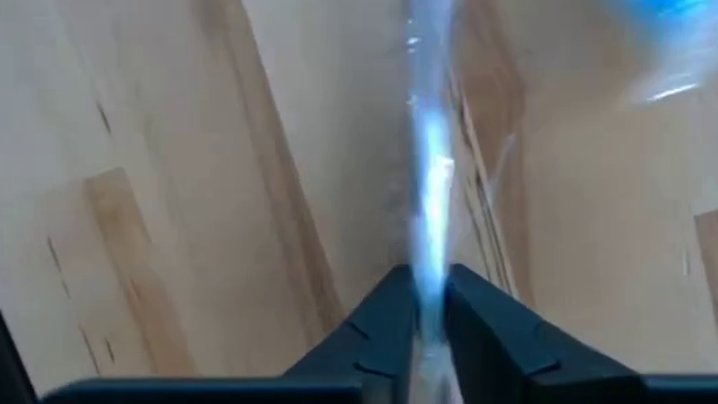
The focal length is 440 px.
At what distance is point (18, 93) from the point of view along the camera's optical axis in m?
0.113

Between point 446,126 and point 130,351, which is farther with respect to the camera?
point 130,351

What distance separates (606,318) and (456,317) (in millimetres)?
38

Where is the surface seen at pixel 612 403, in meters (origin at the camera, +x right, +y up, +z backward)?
(0.023, -0.018, -0.038)

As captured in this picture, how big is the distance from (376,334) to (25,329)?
0.351 ft

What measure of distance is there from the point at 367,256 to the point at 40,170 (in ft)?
0.276

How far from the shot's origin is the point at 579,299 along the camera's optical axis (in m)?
0.098

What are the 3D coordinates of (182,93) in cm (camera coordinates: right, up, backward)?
(-4.1, 2.5, -10.6)

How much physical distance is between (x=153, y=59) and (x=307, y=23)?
0.037 m

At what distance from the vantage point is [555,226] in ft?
0.316

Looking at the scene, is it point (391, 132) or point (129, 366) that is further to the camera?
point (129, 366)

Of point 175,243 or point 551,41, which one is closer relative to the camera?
point 551,41

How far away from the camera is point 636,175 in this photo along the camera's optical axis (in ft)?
0.301

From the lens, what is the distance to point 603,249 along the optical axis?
95mm

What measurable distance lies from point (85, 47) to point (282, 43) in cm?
4.8

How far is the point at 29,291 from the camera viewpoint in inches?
4.78

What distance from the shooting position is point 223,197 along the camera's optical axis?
10.8cm

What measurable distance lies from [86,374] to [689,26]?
16.6 centimetres

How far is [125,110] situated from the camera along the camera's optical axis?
109mm

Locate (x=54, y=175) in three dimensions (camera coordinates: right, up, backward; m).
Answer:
(-0.075, 0.006, -0.115)

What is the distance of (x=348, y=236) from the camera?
4.09 inches
